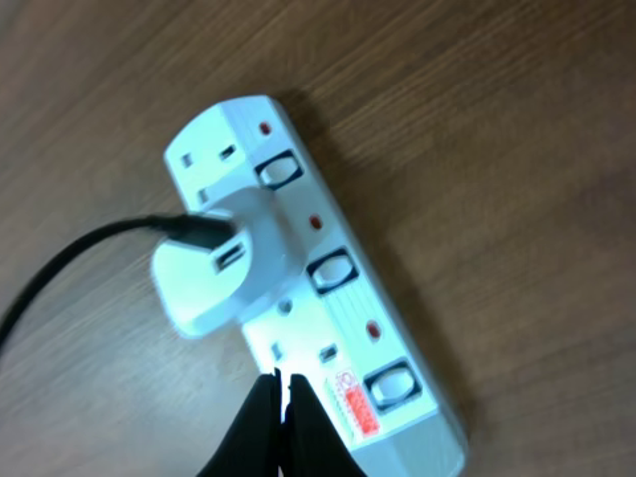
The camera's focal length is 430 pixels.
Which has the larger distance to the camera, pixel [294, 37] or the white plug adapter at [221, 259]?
Pixel [294, 37].
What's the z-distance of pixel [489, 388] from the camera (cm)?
Approx. 18.6 centimetres.
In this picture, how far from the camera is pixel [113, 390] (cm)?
Approx. 26.5 centimetres.
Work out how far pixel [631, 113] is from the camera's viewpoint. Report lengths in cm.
Approx. 17.2 centimetres.
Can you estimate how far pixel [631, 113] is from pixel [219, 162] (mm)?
Approx. 173 millimetres.
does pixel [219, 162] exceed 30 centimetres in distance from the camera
No.
